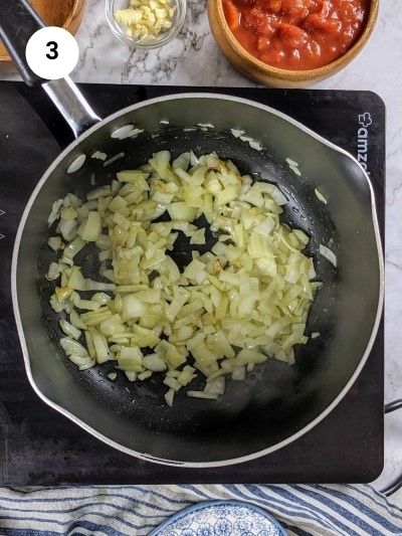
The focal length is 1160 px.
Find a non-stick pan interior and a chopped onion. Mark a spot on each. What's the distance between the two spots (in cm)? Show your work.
Non-stick pan interior: pixel (270, 380), depth: about 71.8 cm
Chopped onion: pixel (193, 299), depth: about 70.6 cm
Offset across the image: about 7.0 cm
Depth offset = 71.8 - 70.6 = 1.2 cm
Total distance = sqrt(offset across the image^2 + depth offset^2) = sqrt(7.0^2 + 1.2^2) = 7.1 cm
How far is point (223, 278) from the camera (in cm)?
70.5
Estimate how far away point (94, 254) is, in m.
0.714
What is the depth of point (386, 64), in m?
0.726
